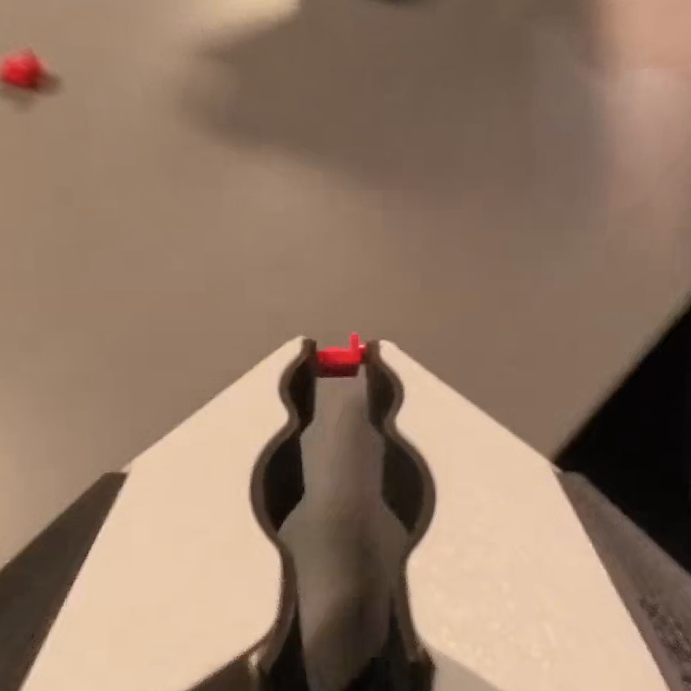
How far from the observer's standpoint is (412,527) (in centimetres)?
10.2

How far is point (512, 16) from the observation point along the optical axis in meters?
0.249

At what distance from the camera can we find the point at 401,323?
0.182 meters

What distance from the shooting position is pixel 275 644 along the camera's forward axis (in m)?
0.068

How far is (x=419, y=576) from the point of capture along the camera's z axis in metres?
0.077

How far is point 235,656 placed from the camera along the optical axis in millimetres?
66

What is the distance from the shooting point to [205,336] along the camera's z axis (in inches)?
6.82

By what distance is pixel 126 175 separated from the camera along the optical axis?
0.642ft
